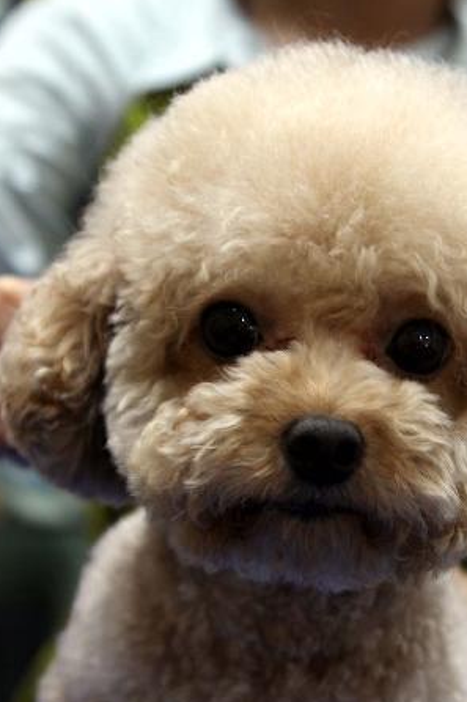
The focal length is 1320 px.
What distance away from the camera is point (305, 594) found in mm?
561

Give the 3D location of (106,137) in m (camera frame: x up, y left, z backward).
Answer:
(0.17, 0.10, -1.10)

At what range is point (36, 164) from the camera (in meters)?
1.05

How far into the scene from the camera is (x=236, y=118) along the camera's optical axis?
54 cm

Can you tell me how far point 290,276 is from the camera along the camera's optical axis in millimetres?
504

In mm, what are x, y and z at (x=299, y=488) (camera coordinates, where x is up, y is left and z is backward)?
(-50, -24, -475)

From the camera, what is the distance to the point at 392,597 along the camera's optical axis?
22.4 inches

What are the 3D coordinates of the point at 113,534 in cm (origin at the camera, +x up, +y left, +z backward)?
(-9, 6, -67)

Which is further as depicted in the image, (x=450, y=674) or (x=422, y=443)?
(x=450, y=674)

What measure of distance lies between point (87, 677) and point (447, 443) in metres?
0.22

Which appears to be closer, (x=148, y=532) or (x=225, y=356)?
(x=225, y=356)

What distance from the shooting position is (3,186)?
1.03 metres

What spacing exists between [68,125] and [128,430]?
582mm

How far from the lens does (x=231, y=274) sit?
20.0 inches

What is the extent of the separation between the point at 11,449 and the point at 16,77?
0.49 m

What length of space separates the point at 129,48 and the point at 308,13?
152 mm

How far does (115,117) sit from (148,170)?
0.55m

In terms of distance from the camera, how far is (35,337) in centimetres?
57

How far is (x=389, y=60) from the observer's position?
58cm

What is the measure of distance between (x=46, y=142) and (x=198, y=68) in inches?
5.2
